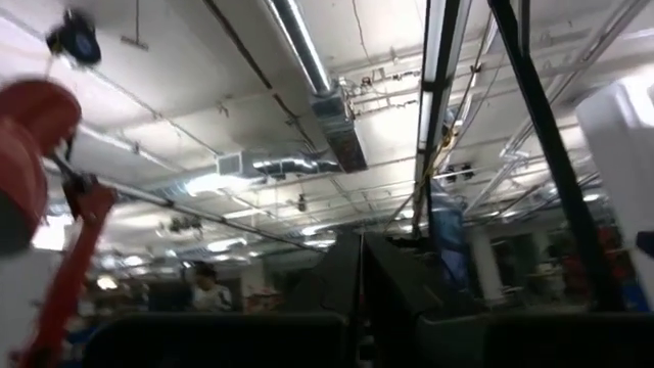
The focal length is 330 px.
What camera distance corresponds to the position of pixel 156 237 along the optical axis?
488.2 centimetres

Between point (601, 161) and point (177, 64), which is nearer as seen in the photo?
point (177, 64)

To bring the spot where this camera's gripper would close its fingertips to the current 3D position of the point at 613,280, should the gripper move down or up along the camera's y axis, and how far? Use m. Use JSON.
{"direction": "down", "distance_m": 0.162}

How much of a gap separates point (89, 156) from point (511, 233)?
16.956 feet

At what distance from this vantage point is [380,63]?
2.58 m

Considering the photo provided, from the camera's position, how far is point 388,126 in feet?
11.09

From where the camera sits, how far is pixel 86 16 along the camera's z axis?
1939mm

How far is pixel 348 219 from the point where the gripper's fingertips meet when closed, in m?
5.28

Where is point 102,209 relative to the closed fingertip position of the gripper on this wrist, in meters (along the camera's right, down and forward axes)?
(-0.205, 0.000, 0.172)

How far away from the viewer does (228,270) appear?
5.03m

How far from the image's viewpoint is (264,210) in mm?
4907

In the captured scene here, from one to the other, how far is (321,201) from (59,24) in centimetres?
366.7

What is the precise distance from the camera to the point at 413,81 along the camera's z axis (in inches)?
109.49

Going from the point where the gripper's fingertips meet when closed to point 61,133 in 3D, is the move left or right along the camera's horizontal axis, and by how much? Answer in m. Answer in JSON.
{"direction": "left", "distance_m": 0.222}

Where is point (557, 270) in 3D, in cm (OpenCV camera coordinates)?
(295.5, 108.5, 425.0)

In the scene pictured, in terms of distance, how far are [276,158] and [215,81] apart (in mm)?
1235

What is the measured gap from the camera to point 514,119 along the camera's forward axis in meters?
3.42

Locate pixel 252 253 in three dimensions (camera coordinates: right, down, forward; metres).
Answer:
(-1.198, 1.032, 5.154)

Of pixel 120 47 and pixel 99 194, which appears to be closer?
pixel 99 194

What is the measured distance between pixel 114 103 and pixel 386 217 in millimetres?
4018

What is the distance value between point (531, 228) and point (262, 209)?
3787 mm

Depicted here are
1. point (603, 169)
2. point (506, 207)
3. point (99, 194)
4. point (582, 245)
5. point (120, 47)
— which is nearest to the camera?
point (99, 194)

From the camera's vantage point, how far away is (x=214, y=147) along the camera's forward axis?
11.519 feet

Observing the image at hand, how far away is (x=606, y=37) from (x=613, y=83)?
31.53 inches

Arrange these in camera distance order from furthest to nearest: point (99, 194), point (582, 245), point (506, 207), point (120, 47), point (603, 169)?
point (506, 207)
point (603, 169)
point (120, 47)
point (582, 245)
point (99, 194)

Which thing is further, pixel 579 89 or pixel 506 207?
pixel 506 207

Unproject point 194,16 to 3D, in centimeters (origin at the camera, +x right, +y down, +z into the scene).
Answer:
(-82.7, -103.9, 200.7)
